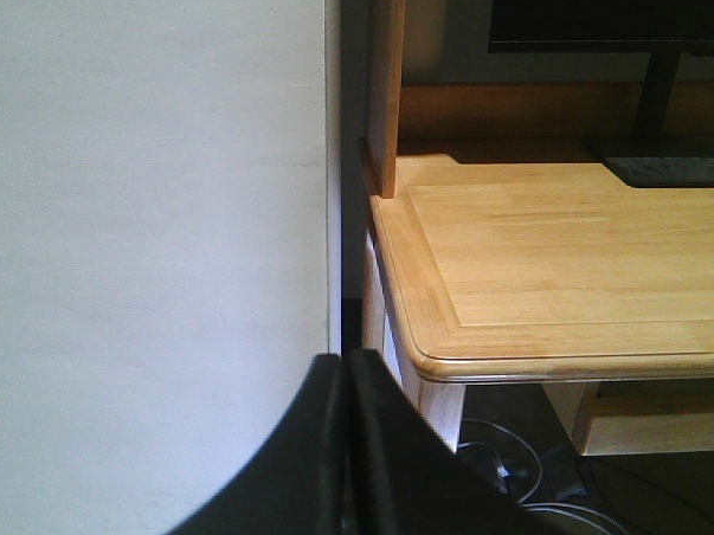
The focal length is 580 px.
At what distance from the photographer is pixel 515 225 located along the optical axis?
63.5cm

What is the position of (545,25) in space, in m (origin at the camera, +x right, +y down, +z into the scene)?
(0.216, -0.278, 0.673)

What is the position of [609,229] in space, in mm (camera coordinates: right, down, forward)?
(267, -41, 632)

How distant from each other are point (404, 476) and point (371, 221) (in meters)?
0.625

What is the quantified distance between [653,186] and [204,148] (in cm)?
54.0

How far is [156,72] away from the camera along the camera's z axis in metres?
0.606

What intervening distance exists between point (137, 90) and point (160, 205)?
0.135 metres

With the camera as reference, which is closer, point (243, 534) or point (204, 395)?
point (243, 534)

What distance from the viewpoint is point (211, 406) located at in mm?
839

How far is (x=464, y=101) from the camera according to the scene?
2.826 feet

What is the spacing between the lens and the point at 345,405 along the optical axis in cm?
9.8

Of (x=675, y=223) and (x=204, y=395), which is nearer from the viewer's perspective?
(x=675, y=223)

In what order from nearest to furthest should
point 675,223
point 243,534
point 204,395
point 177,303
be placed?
1. point 243,534
2. point 675,223
3. point 177,303
4. point 204,395

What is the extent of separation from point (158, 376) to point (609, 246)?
0.592m

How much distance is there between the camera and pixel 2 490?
749mm

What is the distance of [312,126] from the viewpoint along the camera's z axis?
2.115 ft

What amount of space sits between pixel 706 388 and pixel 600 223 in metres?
0.213

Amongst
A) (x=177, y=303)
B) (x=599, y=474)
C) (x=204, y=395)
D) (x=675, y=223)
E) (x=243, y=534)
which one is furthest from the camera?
(x=599, y=474)

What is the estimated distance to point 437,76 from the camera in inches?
34.00

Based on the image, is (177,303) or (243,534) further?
(177,303)

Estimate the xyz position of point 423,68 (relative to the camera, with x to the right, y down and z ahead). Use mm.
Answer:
(98, -294, 857)

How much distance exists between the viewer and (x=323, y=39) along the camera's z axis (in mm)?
599

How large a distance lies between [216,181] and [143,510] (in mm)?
567
